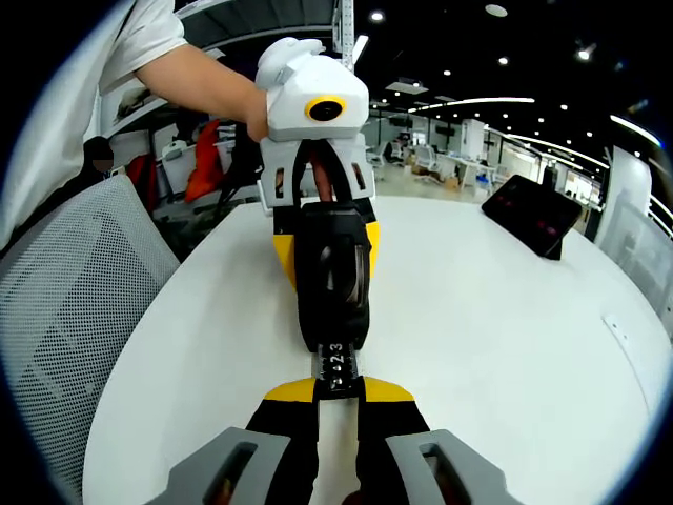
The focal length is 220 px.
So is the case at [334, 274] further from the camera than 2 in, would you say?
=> Yes.
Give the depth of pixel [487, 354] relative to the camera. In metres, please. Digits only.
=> 0.138
